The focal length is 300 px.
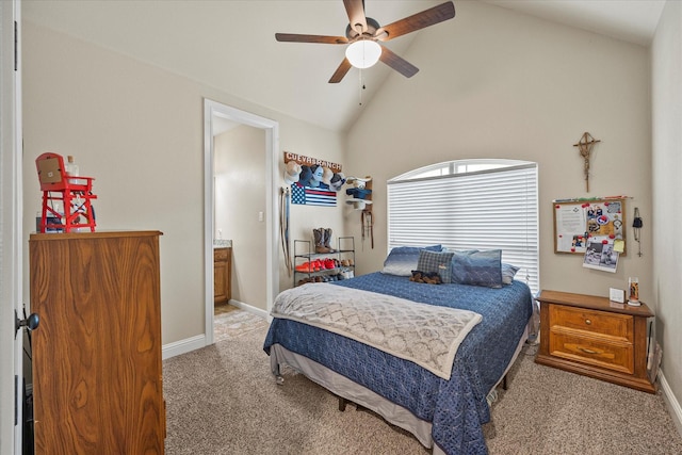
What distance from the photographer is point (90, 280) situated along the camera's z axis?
1077 mm

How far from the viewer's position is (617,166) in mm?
2652

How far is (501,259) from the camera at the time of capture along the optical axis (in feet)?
10.2

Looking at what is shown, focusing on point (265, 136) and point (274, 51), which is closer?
point (274, 51)

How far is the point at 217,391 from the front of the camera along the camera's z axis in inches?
88.3

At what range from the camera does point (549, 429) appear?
5.86 feet

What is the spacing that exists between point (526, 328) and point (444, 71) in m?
2.99

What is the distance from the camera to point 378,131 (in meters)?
4.32

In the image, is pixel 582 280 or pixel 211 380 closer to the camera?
pixel 211 380

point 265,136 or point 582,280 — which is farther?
point 265,136

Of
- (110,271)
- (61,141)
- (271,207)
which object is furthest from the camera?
(271,207)

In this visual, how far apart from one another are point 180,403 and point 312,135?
134 inches

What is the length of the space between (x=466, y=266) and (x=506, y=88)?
6.45 feet

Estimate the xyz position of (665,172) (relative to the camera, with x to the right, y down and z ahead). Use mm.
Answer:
(2268, -387, 2096)

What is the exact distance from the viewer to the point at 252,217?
4203mm

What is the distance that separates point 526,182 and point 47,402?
378cm

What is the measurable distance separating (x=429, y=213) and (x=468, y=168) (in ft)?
2.34

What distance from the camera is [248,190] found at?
14.0ft

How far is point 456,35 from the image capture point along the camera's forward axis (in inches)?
138

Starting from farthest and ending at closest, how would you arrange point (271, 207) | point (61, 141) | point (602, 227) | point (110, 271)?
point (271, 207) > point (602, 227) > point (61, 141) > point (110, 271)

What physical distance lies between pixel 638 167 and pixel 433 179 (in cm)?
187

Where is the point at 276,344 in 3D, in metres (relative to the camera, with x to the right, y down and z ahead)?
(-0.51, 0.92, 2.36)

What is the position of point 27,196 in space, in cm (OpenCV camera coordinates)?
(-218, -22, 209)
